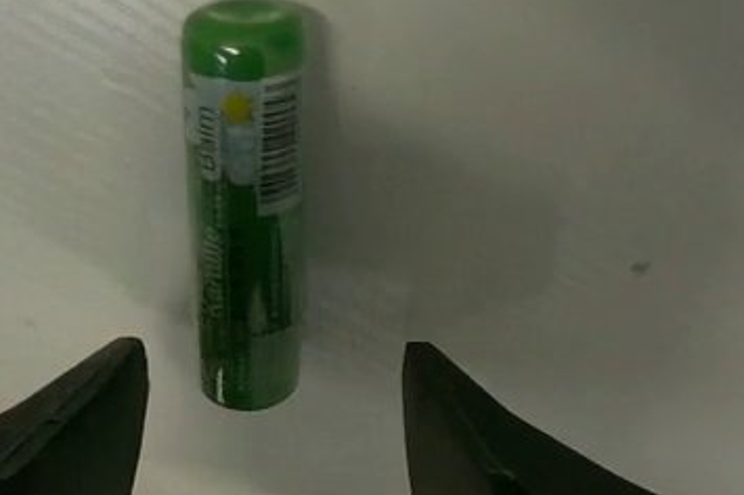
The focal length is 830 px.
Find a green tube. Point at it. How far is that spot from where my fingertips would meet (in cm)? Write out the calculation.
Where the fingertips would meet: pixel (271, 357), depth ≈ 14.9 cm
Green tube: pixel (239, 42), depth ≈ 11.2 cm
Forward = object depth − fingertip depth = 11.2 − 14.9 = -3.7 cm
Right of the fingertips ≈ -0.3 cm
Down from the fingertips ≈ -4.8 cm
Straight-line distance = √(forward² + right² + down²) = √((-3.7)² + (-0.3)² + (-4.8)²) = 6.1 cm
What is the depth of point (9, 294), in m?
0.16
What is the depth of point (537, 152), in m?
0.13
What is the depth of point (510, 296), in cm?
14.6
